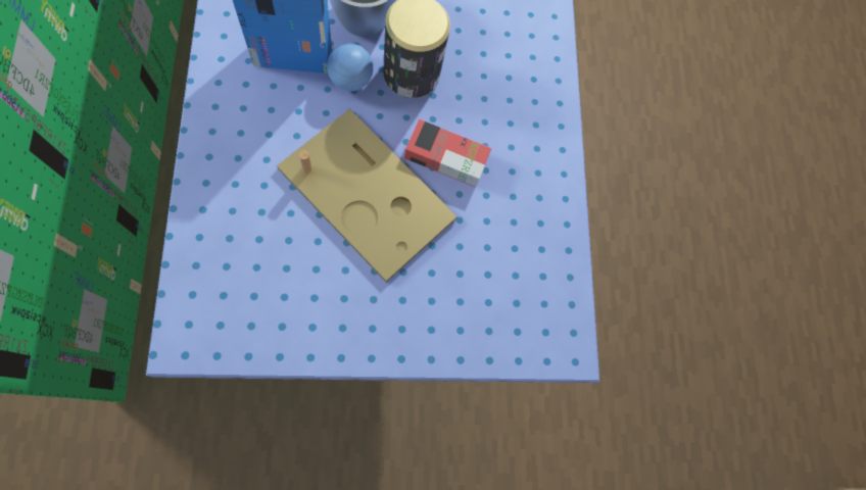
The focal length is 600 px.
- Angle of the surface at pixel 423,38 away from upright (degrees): 90
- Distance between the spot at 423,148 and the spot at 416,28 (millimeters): 137
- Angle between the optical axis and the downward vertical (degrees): 17
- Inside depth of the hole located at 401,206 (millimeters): 9
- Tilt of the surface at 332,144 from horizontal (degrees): 0
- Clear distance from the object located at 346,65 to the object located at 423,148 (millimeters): 79
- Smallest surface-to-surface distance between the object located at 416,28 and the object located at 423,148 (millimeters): 42
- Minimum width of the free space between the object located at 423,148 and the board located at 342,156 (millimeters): 7
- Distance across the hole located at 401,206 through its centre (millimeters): 25
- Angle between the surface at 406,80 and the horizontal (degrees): 90
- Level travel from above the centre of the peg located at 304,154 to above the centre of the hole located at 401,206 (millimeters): 122
